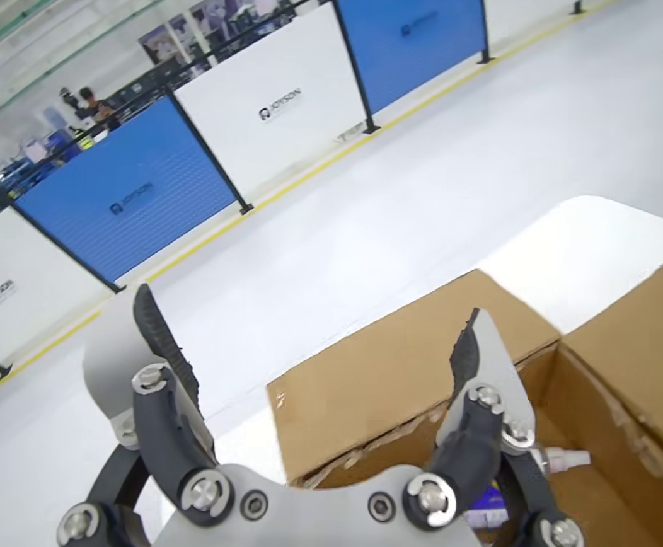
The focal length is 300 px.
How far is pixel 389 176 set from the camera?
2326 mm

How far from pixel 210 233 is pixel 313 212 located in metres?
1.088

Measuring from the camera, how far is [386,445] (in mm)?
290

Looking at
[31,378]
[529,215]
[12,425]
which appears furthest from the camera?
[31,378]

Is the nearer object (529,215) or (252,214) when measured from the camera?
(529,215)

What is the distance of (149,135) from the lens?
2249mm

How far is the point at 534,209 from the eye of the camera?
1.594 m

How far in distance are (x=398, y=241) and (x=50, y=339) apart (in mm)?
3230

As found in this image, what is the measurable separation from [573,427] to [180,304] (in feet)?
7.541

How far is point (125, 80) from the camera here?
4.537 meters

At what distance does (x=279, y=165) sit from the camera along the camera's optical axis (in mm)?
2799

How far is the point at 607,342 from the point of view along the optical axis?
0.891ft

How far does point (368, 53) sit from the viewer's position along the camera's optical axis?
8.762 ft

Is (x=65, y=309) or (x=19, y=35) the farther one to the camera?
(x=19, y=35)

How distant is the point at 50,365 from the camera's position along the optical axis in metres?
2.253

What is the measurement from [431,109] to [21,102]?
5683 mm

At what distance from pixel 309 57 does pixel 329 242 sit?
163.2cm

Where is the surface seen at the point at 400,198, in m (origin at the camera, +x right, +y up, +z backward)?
(0.460, 0.501, -2.080)

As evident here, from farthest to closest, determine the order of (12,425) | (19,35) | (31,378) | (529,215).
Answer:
(19,35) → (31,378) → (12,425) → (529,215)

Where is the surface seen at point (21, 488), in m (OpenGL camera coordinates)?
(-1.840, -1.269, -1.452)

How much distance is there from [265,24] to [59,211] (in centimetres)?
215.5

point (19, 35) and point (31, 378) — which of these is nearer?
point (31, 378)

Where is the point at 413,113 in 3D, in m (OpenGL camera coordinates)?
(0.774, 1.505, -2.953)
